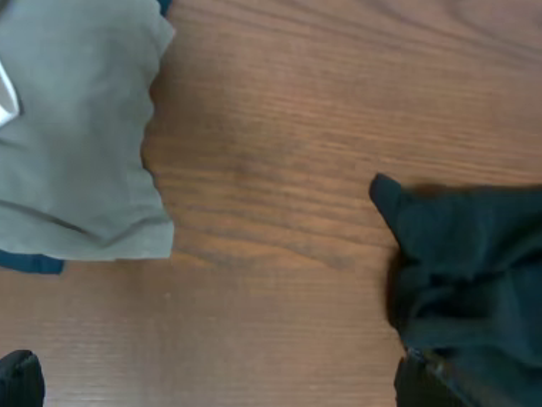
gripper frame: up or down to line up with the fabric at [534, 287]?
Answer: down
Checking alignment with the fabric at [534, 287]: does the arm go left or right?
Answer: right
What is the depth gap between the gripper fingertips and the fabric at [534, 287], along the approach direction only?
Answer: 22.1cm
